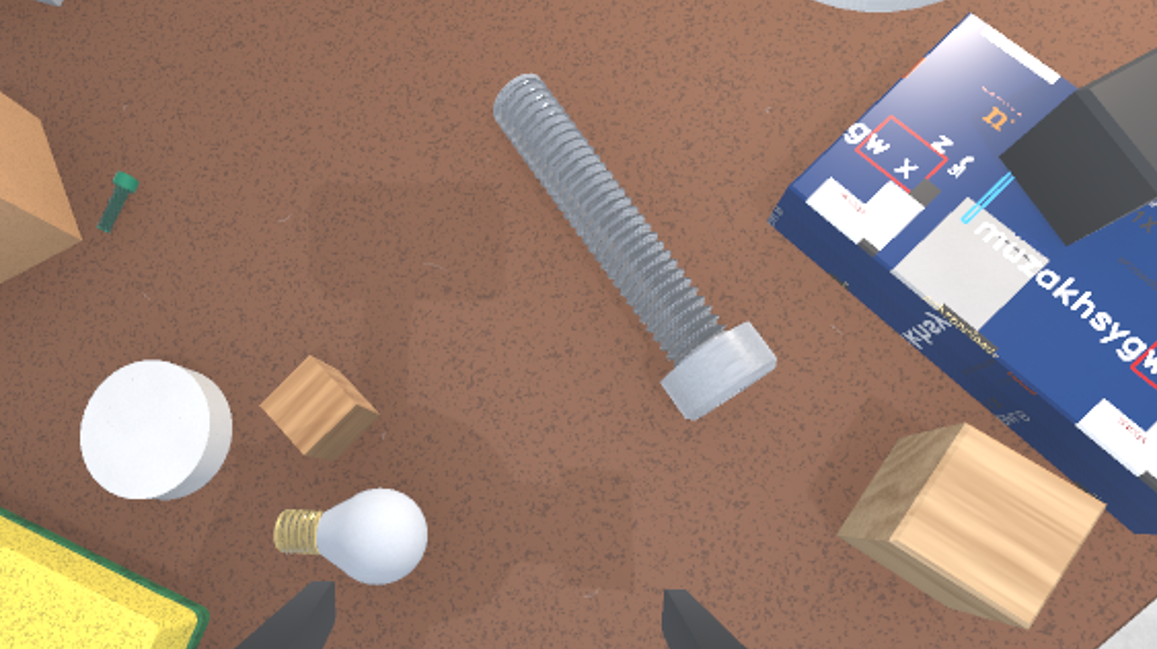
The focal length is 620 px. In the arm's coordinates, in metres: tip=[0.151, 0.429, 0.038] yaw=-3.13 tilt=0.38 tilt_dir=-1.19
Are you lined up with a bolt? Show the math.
Bolt: pixel (631, 253)
Going straight down, the gripper lands at: (523, 578)
Gap right in the picture ≈ 0.033 m
Gap up in the picture ≈ 0.099 m
Picture right, in the arm's axes = (cos(yaw), sin(yaw)) = (cos(-3.13), sin(-3.13)) = (-1.000, -0.012)
Picture up, in the arm's axes = (-sin(yaw), cos(yaw)) = (0.012, -1.000)
Move = gap right * picture right + gap up * picture up = 0.033 * (-1.000, -0.012) + 0.099 * (0.012, -1.000) = (-0.032, -0.099) m
Goal = tip + move = (0.151, 0.429) + (-0.032, -0.099) = (0.119, 0.330) m
Distance to move = sqrt((-0.032)^2 + (-0.099)^2) = 0.104 m
Lined up (within 0.02 m)? 0.104 >= 0.02, so no
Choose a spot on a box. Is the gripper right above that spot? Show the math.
Box: pixel (1001, 270)
Going straight down, the gripper lands at: (523, 578)
Gap right in the picture ≈ 0.133 m
Gap up in the picture ≈ 0.090 m
Picture right, in the arm's axes = (cos(yaw), sin(yaw)) = (cos(-3.13), sin(-3.13)) = (-1.000, -0.012)
Picture up, in the arm's axes = (-sin(yaw), cos(yaw)) = (0.012, -1.000)
Move = gap right * picture right + gap up * picture up = 0.133 * (-1.000, -0.012) + 0.090 * (0.012, -1.000) = (-0.132, -0.092) m
Goal = tip + move = (0.151, 0.429) + (-0.132, -0.092) = (0.019, 0.337) m
Distance to move = sqrt((-0.132)^2 + (-0.092)^2) = 0.161 m
Lined up (within 0.02 m)? 0.161 >= 0.02, so no
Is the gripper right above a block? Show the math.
Block: pixel (973, 522)
Going straight down, the gripper lands at: (523, 578)
Gap right in the picture ≈ 0.114 m
Gap up in the picture ≈ 0.022 m
Picture right, in the arm's axes = (cos(yaw), sin(yaw)) = (cos(-3.13), sin(-3.13)) = (-1.000, -0.012)
Picture up, in the arm's axes = (-sin(yaw), cos(yaw)) = (0.012, -1.000)
Move = gap right * picture right + gap up * picture up = 0.114 * (-1.000, -0.012) + 0.022 * (0.012, -1.000) = (-0.114, -0.023) m
Goal = tip + move = (0.151, 0.429) + (-0.114, -0.023) = (0.037, 0.406) m
Distance to move = sqrt((-0.114)^2 + (-0.023)^2) = 0.116 m
Lined up (within 0.02 m)? 0.116 >= 0.02, so no
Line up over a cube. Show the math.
Cube: pixel (319, 409)
Going straight down, the gripper lands at: (523, 578)
Gap right in the picture ≈ -0.062 m
Gap up in the picture ≈ 0.051 m
Picture right, in the arm's axes = (cos(yaw), sin(yaw)) = (cos(-3.13), sin(-3.13)) = (-1.000, -0.012)
Picture up, in the arm's axes = (-sin(yaw), cos(yaw)) = (0.012, -1.000)
Move = gap right * picture right + gap up * picture up = -0.062 * (-1.000, -0.012) + 0.051 * (0.012, -1.000) = (0.063, -0.050) m
Goal = tip + move = (0.151, 0.429) + (0.063, -0.050) = (0.214, 0.379) m
Distance to move = sqrt(0.063^2 + (-0.050)^2) = 0.080 m
Lined up to begin with (within 0.02 m)? 0.080 >= 0.02, so no
